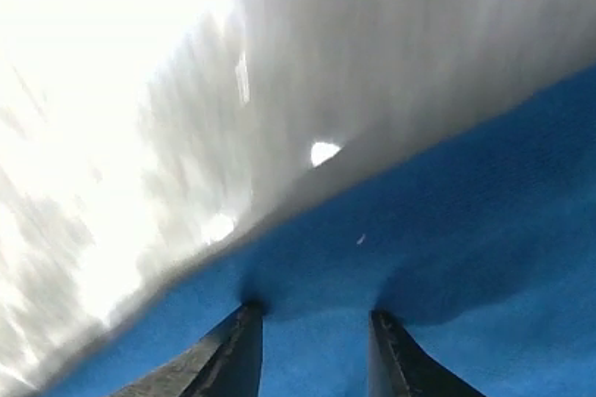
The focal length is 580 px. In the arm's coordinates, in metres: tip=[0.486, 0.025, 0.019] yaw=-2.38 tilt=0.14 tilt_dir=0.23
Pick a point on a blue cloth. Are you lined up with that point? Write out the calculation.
Blue cloth: pixel (583, 252)
Spot straight below the gripper: (312, 317)
Gap right in the image ≈ 0.059 m
Gap up in the image ≈ 0.029 m
Image right, in the arm's axes = (cos(yaw), sin(yaw)) = (cos(-2.38), sin(-2.38)) = (-0.724, -0.690)
Image up, in the arm's axes = (-sin(yaw), cos(yaw)) = (0.690, -0.724)
Move = gap right · image right + gap up · image up = 0.059 · (-0.724, -0.690) + 0.029 · (0.690, -0.724) = (-0.023, -0.062) m
Goal = tip + move = (0.486, 0.025) + (-0.023, -0.062) = (0.463, -0.037) m
Length of the move = √((-0.023)² + (-0.062)²) = 0.066 m
Lined up (within 0.02 m)? 0.066 ≥ 0.02, so no
